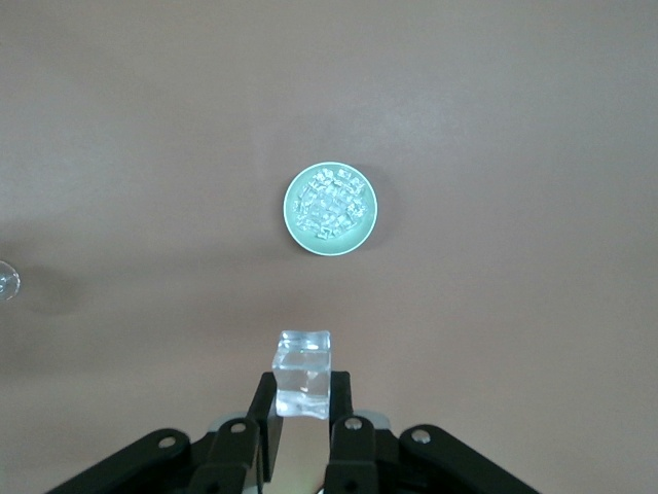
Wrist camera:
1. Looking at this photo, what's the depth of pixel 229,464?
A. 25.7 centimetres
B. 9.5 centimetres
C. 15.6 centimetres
B
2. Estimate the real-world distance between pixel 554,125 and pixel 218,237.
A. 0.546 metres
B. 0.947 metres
A
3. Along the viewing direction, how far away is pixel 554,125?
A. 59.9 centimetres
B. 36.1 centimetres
A
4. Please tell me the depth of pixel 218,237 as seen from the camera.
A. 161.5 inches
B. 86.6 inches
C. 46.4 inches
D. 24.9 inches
D
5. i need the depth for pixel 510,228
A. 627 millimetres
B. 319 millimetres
A
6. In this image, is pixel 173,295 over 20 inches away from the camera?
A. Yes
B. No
A
